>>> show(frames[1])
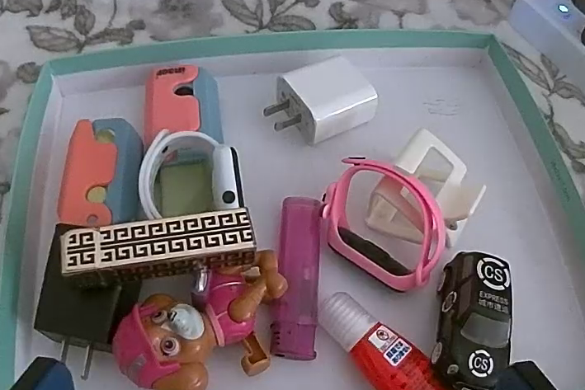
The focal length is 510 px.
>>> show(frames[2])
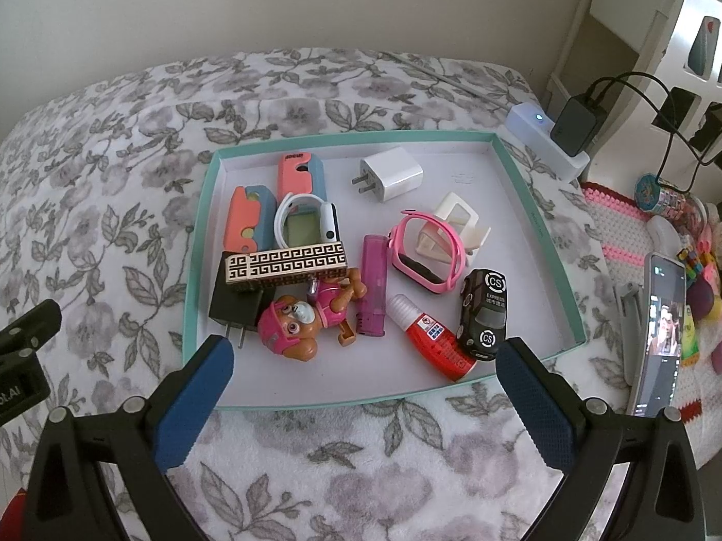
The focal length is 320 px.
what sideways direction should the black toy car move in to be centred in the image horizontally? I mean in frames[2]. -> left
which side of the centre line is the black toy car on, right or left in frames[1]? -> right
